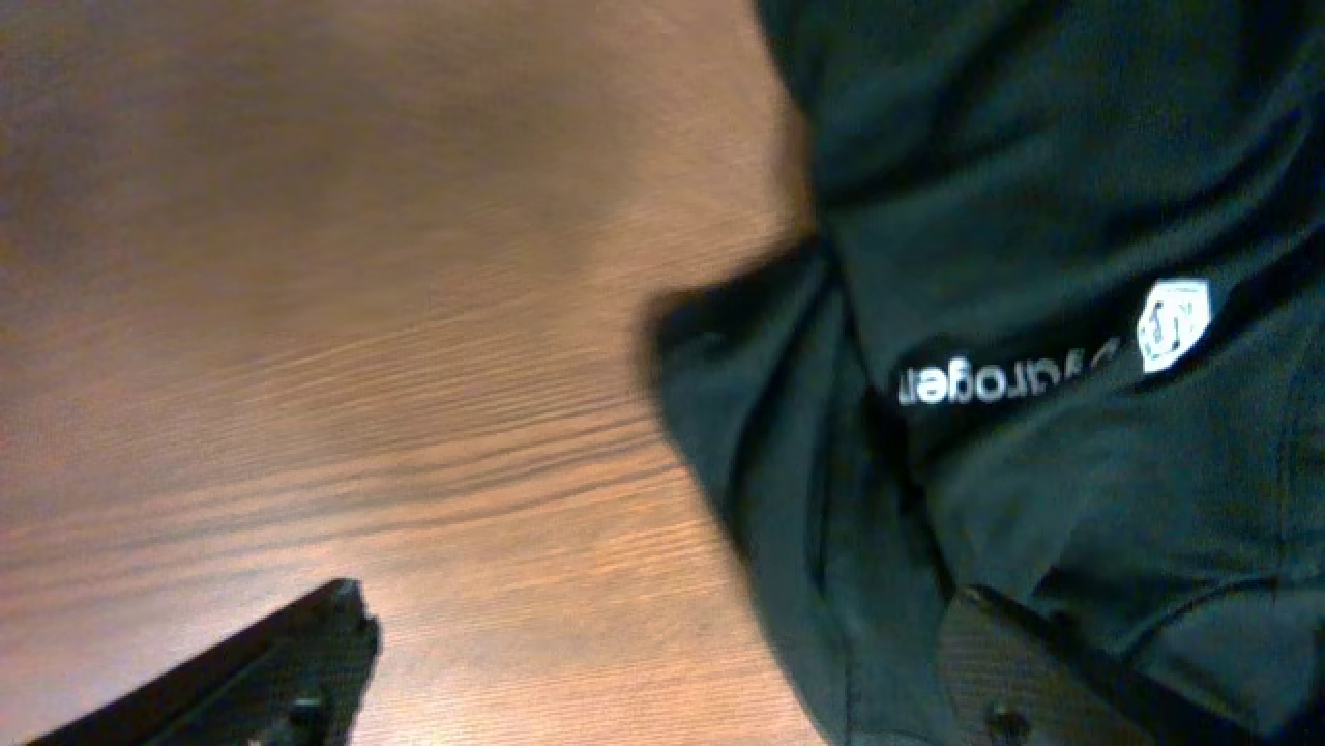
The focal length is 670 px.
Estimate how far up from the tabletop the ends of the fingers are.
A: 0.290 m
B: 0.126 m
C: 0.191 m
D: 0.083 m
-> B
